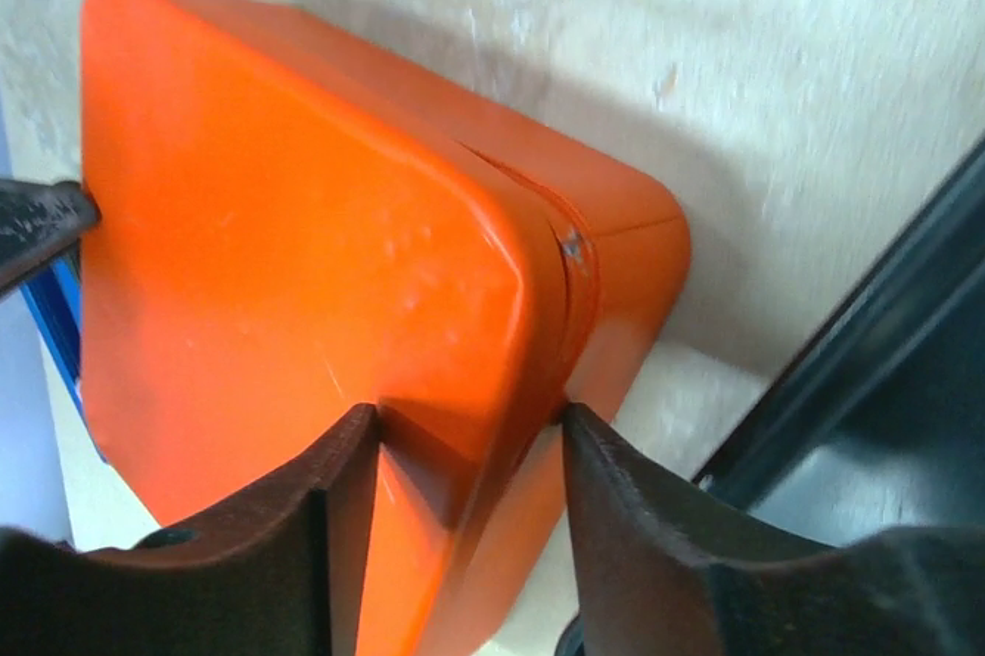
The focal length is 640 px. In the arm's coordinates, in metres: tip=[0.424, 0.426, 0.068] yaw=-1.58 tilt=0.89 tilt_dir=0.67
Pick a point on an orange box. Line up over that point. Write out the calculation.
Orange box: at (367, 243)
Spot straight below the gripper: (471, 414)
Gap right in the image ≈ -0.010 m
Gap up in the image ≈ 0.040 m
Image right, in the arm's axes = (cos(yaw), sin(yaw)) = (cos(-1.58), sin(-1.58)) = (-0.009, -1.000)
Image up, in the arm's axes = (-sin(yaw), cos(yaw)) = (1.000, -0.009)
Move = gap right · image right + gap up · image up = -0.010 · (-0.009, -1.000) + 0.040 · (1.000, -0.009) = (0.040, 0.010) m
Goal = tip + move = (0.424, 0.426) + (0.040, 0.010) = (0.464, 0.436) m
Distance to move = √(0.040² + 0.010²) = 0.041 m
Lined up to begin with (within 0.02 m)? 0.041 ≥ 0.02, so no
